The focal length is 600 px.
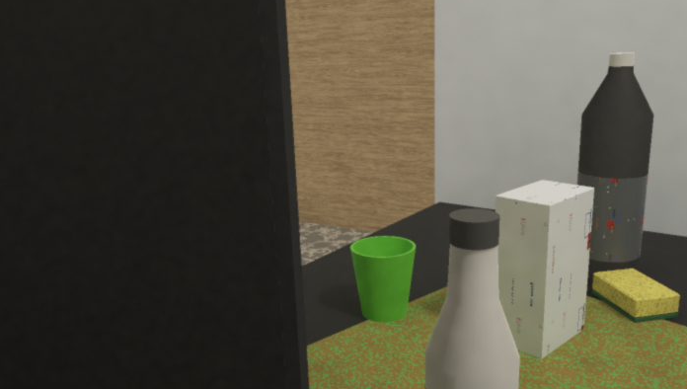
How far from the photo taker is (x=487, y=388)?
0.354m

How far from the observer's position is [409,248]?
29.64 inches

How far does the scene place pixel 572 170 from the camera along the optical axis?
109.5 centimetres

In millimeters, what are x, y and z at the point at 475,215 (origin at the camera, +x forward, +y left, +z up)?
(358, -80, -13)

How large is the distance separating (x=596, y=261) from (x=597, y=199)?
0.280 feet

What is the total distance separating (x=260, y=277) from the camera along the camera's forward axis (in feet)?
0.984

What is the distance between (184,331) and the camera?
0.332 metres

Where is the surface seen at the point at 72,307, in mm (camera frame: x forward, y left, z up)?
(369, 167, -70)

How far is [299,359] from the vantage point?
0.302 m

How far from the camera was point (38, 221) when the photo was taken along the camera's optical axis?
0.363m

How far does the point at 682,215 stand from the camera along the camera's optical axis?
99.7 cm

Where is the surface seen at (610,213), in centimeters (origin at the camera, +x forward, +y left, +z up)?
(77.8, -35.2, -2.5)

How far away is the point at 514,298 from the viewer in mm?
643

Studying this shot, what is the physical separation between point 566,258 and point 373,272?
218 millimetres

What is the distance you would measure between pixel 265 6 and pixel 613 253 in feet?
2.223

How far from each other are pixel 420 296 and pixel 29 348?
51.7cm
